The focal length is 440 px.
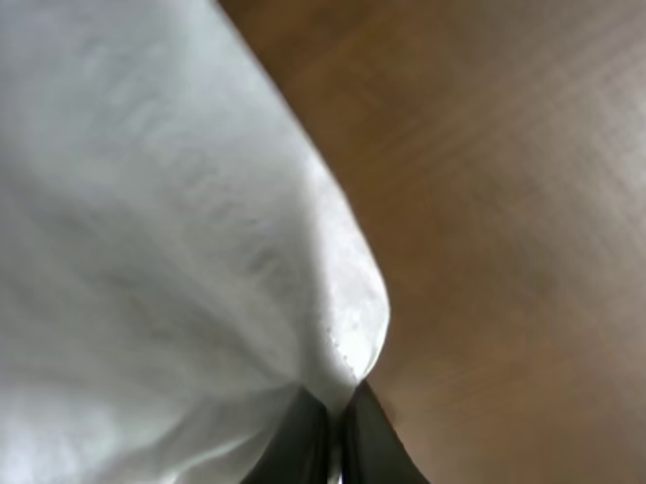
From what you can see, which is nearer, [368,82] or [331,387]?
[368,82]

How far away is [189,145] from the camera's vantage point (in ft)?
0.234

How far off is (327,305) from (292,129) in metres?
0.034

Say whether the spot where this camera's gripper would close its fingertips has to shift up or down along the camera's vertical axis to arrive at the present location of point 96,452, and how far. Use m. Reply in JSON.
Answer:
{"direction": "down", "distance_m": 0.020}

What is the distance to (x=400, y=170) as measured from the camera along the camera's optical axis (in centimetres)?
6.9

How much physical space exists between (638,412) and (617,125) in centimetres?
6.7

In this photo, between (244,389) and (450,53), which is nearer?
(450,53)

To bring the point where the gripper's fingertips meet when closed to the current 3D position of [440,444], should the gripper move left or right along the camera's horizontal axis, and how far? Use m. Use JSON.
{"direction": "right", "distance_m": 0.026}

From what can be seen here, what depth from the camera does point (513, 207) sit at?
71 millimetres

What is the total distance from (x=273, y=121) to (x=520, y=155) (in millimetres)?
38

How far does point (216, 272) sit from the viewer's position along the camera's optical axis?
0.268 ft

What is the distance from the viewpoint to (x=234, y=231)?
0.077 metres

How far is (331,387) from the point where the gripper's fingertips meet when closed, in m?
0.006

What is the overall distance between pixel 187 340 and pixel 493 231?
0.063 meters

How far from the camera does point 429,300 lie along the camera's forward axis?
0.082 m

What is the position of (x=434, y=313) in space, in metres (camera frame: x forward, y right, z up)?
(0.083, 0.021, -0.014)

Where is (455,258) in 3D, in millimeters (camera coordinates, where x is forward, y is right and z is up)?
(76, 23, -3)

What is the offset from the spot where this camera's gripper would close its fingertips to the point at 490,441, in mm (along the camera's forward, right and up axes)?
(7, 37, -13)

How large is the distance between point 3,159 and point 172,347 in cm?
4.6

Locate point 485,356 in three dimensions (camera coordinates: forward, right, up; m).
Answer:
(0.088, 0.033, -0.023)

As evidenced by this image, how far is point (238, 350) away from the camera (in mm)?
90

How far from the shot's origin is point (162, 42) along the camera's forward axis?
0.064m

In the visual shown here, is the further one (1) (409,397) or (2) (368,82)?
(1) (409,397)

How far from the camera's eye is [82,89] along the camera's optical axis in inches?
2.70

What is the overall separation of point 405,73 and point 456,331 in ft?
0.164
